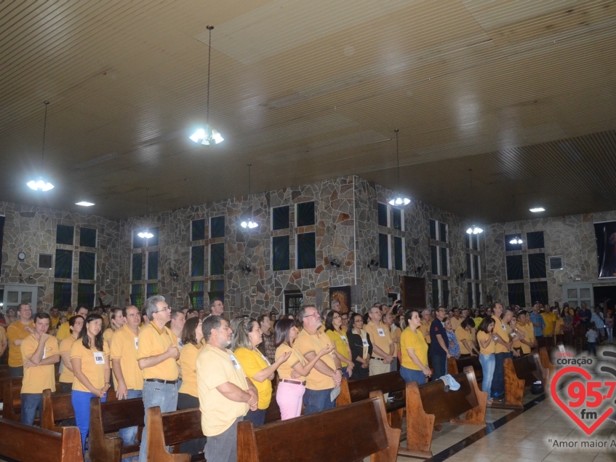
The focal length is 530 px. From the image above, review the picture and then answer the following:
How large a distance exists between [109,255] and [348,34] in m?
15.4

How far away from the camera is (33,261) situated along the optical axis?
17507 millimetres

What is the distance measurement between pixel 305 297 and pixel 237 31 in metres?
9.35

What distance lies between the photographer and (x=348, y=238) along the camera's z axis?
47.7ft

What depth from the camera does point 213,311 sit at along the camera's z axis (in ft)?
29.4

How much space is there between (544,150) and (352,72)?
6.77 metres

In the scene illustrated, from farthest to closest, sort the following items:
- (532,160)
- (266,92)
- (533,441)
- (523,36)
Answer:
(532,160) → (266,92) → (523,36) → (533,441)

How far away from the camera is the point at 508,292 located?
21.7 m

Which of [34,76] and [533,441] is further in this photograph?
[34,76]

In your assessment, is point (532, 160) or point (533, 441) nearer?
point (533, 441)

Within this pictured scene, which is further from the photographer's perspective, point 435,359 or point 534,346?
point 534,346

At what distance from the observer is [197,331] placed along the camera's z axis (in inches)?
199

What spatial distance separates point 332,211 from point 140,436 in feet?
33.4

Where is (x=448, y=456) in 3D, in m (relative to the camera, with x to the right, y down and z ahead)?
(1.49, 2.39, 5.66)

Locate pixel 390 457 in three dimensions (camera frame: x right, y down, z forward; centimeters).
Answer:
(73, 200, 471)

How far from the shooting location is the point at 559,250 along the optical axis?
20.7m

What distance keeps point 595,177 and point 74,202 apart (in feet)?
52.2

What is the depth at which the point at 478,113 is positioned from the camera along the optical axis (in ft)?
33.4

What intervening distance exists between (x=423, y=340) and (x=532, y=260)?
52.8ft

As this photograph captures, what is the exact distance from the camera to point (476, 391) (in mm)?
7143

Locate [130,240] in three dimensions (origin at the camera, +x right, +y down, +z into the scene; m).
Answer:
(-6.68, 0.36, 20.08)

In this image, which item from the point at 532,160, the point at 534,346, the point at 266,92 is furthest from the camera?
the point at 532,160

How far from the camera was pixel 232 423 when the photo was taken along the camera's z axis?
3.80 m
